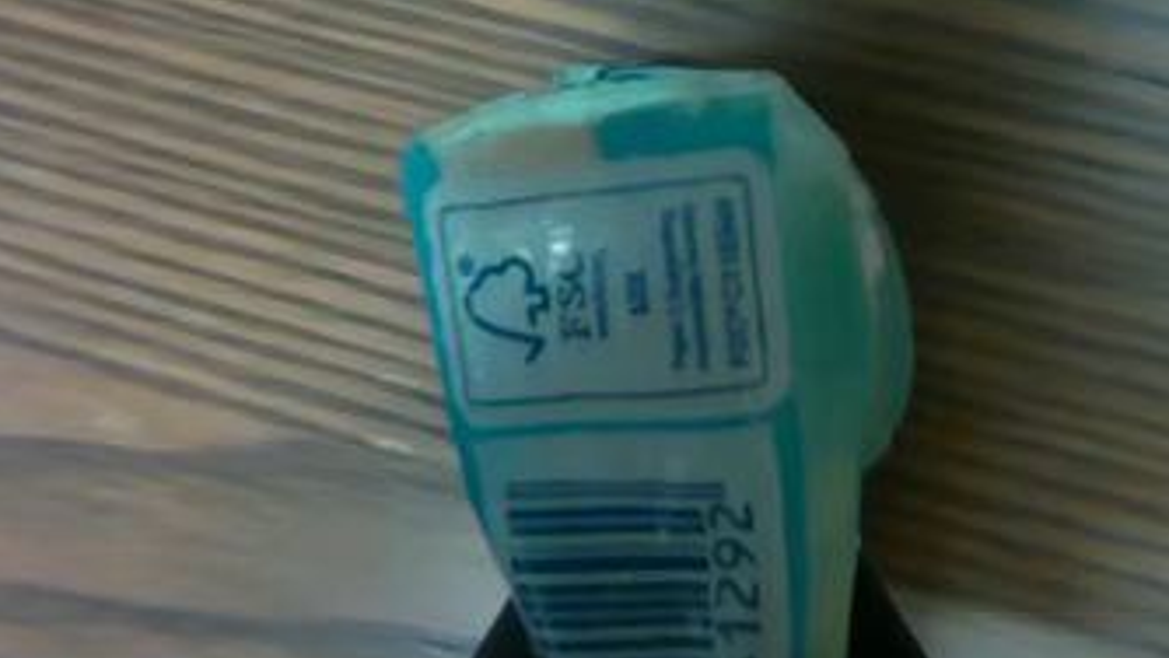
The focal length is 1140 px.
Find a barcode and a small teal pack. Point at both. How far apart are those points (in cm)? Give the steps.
Barcode: pixel (628, 547), depth ≈ 6.4 cm
Small teal pack: pixel (652, 236), depth ≈ 6.1 cm
Gap in the image plane ≈ 1.8 cm
Depth gap = 6.4 - 6.1 = 0.3 cm
Total distance = √(gap in the image plane² + depth gap²) = √(1.8² + 0.3²) = 1.8 cm
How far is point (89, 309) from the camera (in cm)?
12.3
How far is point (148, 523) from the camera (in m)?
0.125
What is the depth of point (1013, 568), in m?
0.109
